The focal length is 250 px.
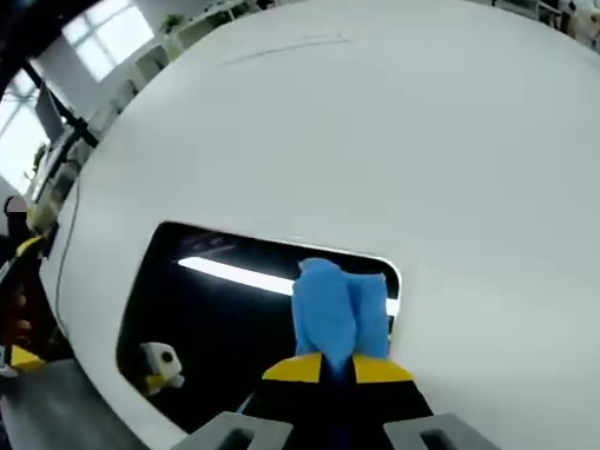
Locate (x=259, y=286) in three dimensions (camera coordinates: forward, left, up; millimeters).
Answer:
(157, 26, -40)

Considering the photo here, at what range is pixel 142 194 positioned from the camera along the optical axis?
275 millimetres

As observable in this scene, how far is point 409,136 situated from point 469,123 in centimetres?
6.6

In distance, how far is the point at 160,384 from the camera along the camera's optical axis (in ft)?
0.469

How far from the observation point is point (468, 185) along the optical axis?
0.150 metres

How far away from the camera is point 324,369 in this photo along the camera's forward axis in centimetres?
9.1

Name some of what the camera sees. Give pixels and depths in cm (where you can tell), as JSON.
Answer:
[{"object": "dark rectangular mirror", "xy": [210, 315]}, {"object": "blue cleaning cloth", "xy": [338, 308], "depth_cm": 10.4}, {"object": "large white round table", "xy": [404, 133], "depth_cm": 19.0}]

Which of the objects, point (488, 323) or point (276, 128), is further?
point (276, 128)

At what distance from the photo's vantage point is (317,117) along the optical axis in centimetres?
23.2

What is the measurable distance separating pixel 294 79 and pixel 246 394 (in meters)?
0.341

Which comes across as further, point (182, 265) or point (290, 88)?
point (290, 88)

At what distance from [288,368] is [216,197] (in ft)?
0.562

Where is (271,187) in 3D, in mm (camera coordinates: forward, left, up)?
(202, 23, 30)

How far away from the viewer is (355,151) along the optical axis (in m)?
0.195

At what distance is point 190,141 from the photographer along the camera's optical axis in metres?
0.291

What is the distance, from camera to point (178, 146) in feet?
0.980

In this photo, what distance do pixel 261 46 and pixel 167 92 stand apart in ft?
0.805

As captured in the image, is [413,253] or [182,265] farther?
[182,265]
